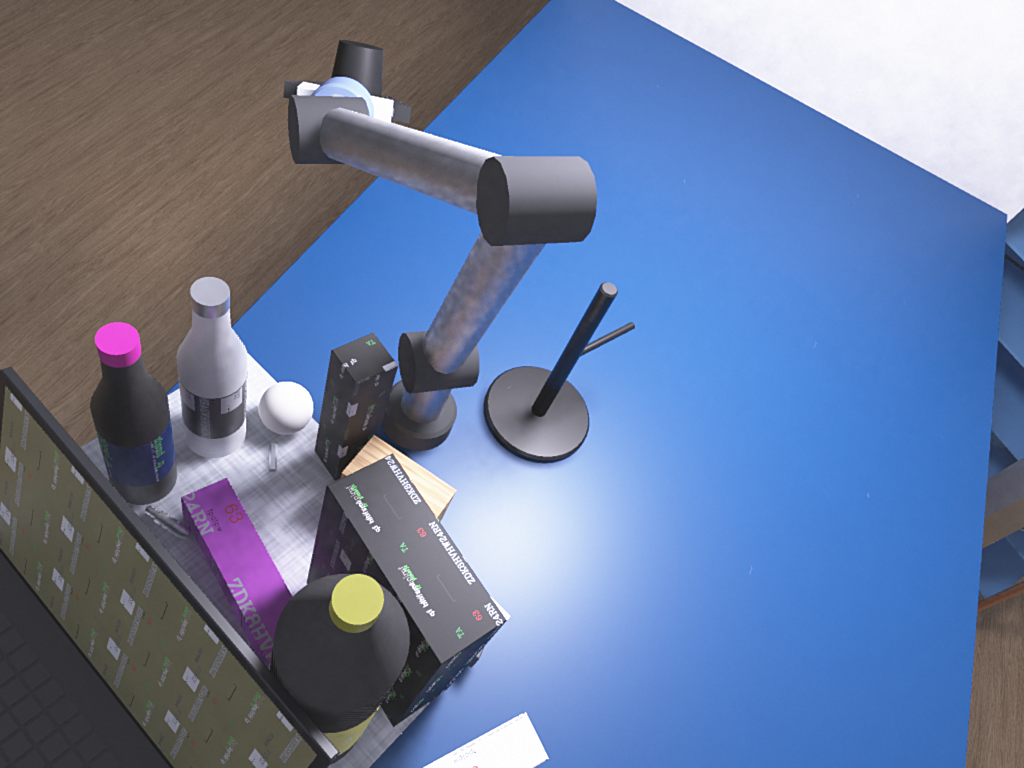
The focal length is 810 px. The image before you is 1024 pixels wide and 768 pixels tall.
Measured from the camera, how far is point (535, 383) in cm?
97.3

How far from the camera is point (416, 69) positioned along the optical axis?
2646 millimetres

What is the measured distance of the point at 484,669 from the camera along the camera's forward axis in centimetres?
78.3

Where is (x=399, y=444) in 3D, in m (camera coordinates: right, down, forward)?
(-0.123, 0.066, 0.886)

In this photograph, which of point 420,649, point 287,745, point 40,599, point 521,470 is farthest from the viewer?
point 521,470

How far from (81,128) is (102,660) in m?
1.891

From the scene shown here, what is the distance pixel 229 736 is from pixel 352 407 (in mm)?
282

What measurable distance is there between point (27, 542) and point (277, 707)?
11.69 inches

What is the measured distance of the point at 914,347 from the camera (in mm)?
1229

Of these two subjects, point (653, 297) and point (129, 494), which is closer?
point (129, 494)

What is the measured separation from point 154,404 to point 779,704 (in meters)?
0.682

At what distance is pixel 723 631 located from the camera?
34.53 inches

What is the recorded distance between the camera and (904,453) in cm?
110.0

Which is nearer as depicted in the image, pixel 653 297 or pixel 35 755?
pixel 35 755

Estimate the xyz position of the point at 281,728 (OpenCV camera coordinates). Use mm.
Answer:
(-148, 222, 520)

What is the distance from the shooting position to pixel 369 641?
19.29 inches

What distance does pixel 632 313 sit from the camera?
1.103 meters
